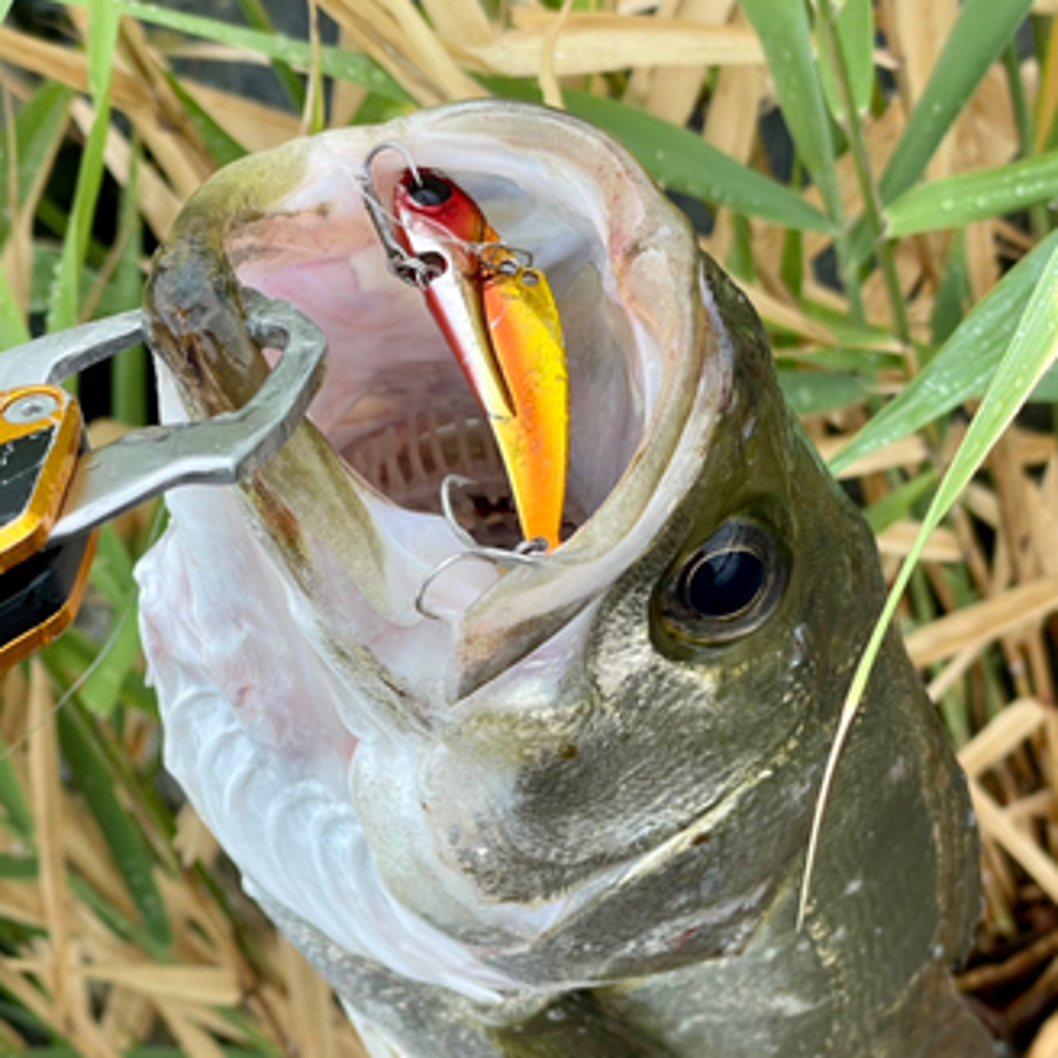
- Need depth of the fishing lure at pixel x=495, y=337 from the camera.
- 35 centimetres
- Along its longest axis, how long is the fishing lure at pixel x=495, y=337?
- 6 centimetres
